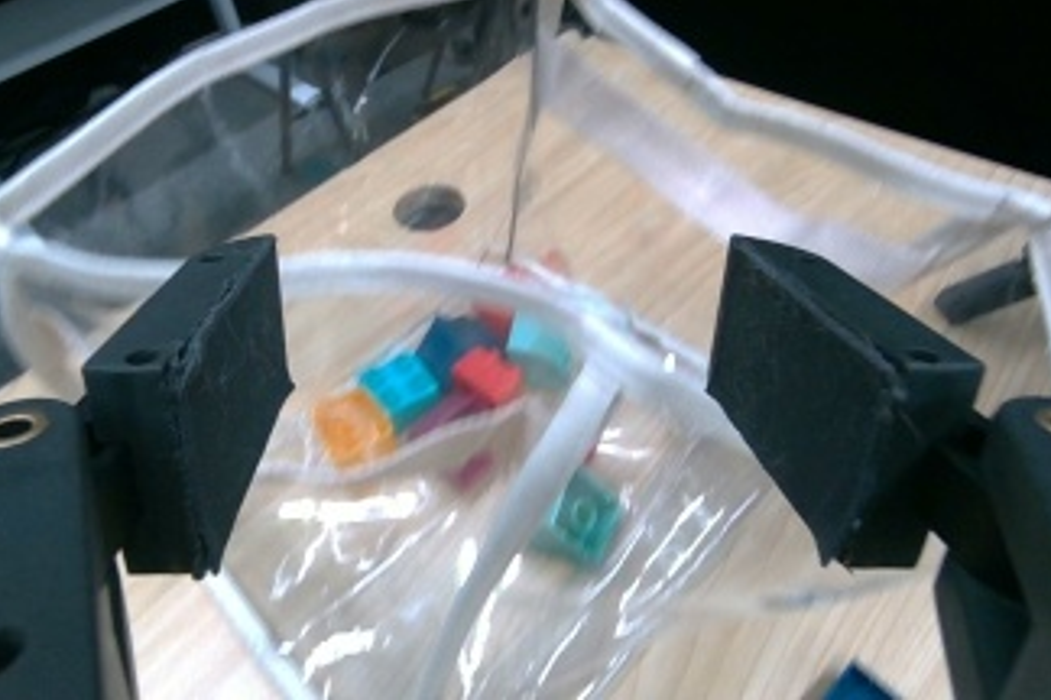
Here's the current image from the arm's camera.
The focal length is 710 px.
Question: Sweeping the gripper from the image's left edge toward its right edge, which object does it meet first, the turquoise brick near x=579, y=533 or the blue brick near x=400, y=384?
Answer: the blue brick

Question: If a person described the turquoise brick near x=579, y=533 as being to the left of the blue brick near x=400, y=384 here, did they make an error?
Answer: yes

